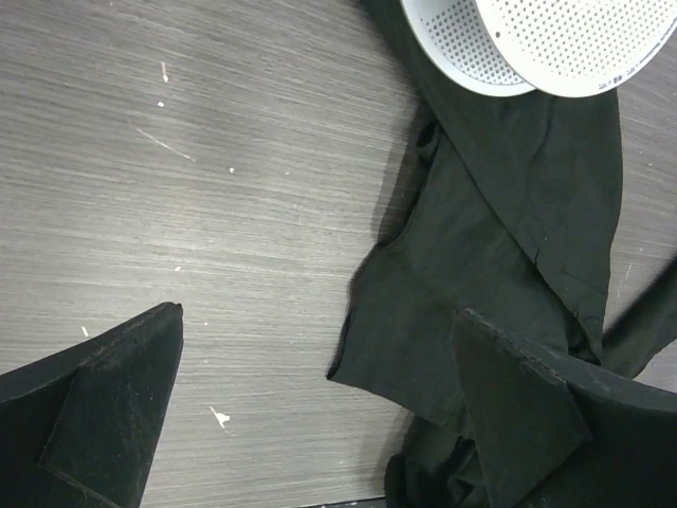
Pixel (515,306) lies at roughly 38.6 cm from the camera.
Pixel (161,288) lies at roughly 29.5 cm from the camera.
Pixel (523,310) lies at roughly 39.0 cm from the camera.
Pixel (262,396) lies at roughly 35.5 cm from the camera.
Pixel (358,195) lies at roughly 33.0 cm from the camera.
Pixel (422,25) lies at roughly 29.8 cm from the camera.
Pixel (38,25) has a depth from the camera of 22.5 cm.
